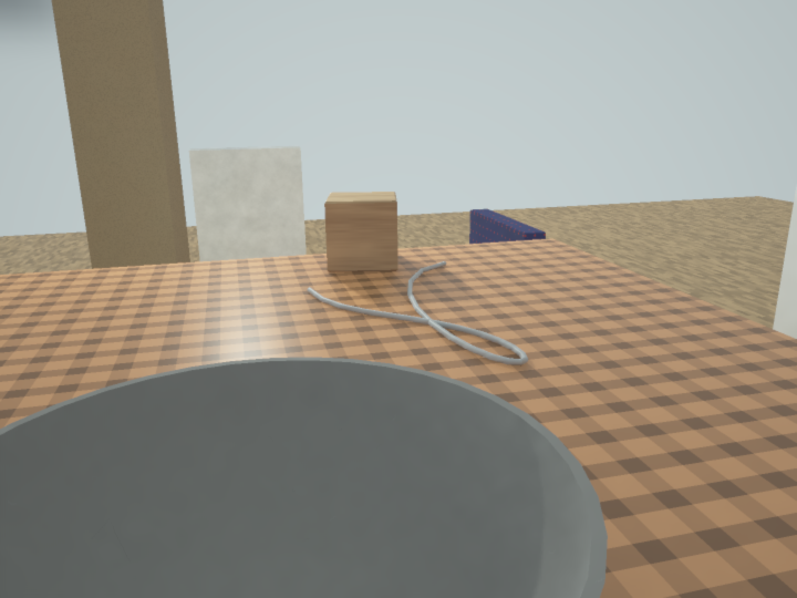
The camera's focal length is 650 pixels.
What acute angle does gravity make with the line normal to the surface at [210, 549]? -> 37 deg
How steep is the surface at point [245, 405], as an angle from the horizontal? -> 65 deg
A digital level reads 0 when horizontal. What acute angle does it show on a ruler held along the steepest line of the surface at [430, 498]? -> 51 deg
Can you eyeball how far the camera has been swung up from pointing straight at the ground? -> 73 deg
